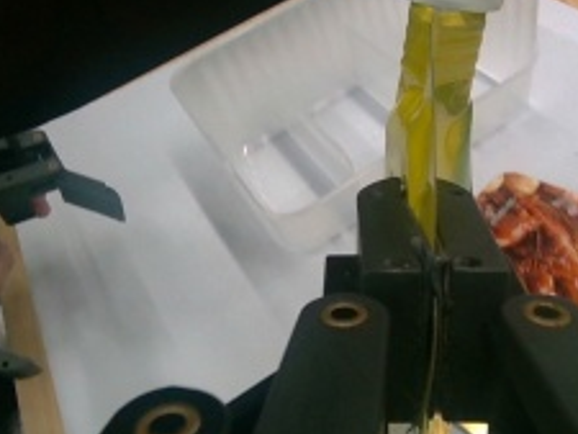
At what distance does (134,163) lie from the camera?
499 millimetres

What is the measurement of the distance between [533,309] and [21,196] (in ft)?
1.08

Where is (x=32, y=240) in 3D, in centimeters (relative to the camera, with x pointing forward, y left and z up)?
(47.4, 20.2, -1.8)

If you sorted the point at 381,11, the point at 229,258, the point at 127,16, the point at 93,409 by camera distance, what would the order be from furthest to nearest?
1. the point at 127,16
2. the point at 381,11
3. the point at 229,258
4. the point at 93,409

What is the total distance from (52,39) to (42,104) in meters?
0.15

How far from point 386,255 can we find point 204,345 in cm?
29.9

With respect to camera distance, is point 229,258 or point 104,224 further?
point 104,224

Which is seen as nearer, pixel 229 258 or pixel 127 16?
pixel 229 258

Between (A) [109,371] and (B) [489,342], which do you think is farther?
(A) [109,371]

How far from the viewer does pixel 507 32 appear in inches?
15.42

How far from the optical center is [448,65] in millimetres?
105

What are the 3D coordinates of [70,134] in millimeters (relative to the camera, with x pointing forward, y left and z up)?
(555, 204, 79)

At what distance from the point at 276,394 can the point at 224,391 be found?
11.64 inches

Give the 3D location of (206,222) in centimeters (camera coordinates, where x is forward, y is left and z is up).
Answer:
(42.9, 6.0, -0.3)

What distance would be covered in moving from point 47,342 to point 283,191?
0.19 meters

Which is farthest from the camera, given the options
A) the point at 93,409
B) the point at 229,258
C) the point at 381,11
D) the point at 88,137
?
the point at 88,137

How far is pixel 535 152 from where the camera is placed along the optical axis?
1.225 ft

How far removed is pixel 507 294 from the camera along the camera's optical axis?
0.08m

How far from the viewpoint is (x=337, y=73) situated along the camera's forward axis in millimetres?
458

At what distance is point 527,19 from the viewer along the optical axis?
1.191ft

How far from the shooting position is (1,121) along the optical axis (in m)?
1.31

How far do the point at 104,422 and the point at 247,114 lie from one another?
23.5cm

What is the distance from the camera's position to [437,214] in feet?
0.31
